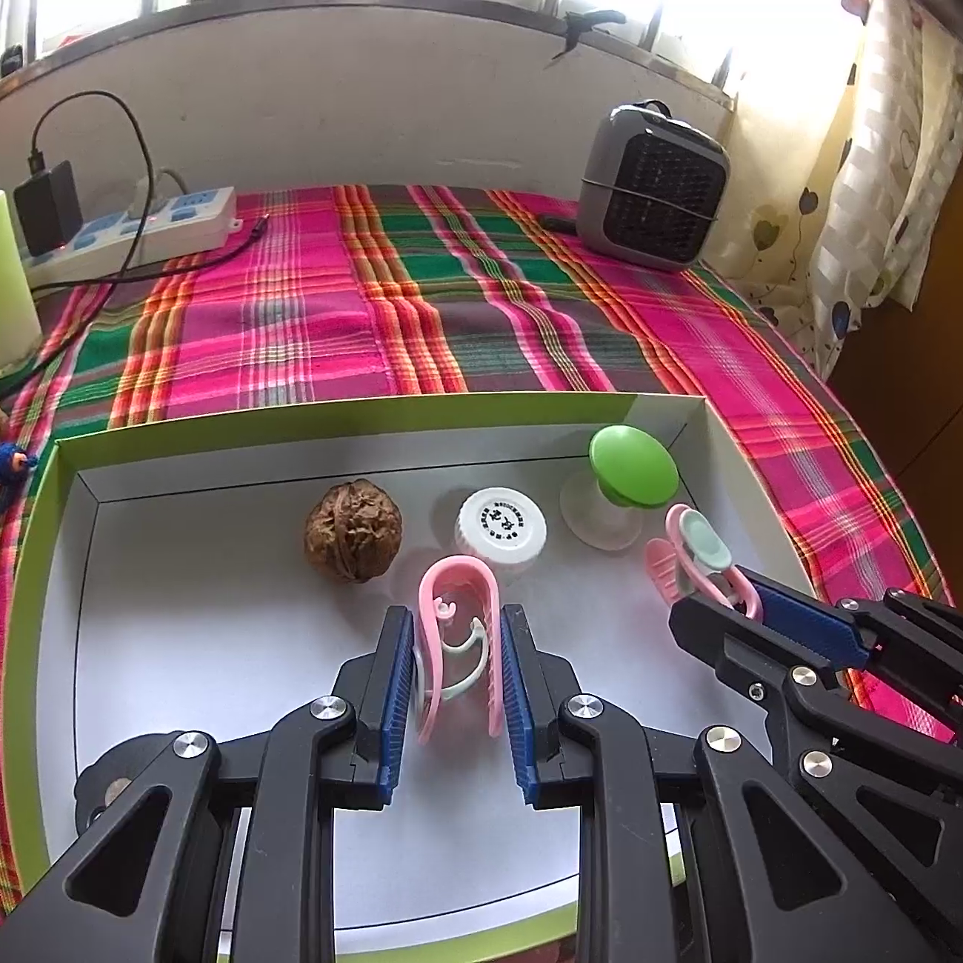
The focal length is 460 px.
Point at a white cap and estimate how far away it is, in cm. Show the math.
Position in the image: (500, 523)
Edges: (461, 507), (544, 546)
Size in pixels = sqrt((544 - 461)^2 + (546 - 507)^2) = 92 px
Actual size ≈ 2.7 cm
Distance = focal length * actual size / size in pixels = 460 * 2.7 / 92 = 13.5 cm
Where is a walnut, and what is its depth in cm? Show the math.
Position in the image: (354, 530)
Edges: (325, 576), (383, 489)
Size in pixels = sqrt((383 - 325)^2 + (576 - 489)^2) = 105 px
Actual size ≈ 2.9 cm
Distance = focal length * actual size / size in pixels = 460 * 2.9 / 105 = 12.7 cm
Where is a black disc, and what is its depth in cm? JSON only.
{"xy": [110, 778], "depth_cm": 5.0}
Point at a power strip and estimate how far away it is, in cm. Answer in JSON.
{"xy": [158, 223], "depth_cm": 21.9}
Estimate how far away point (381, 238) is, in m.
0.27
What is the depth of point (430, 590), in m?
0.12
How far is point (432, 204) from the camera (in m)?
0.33
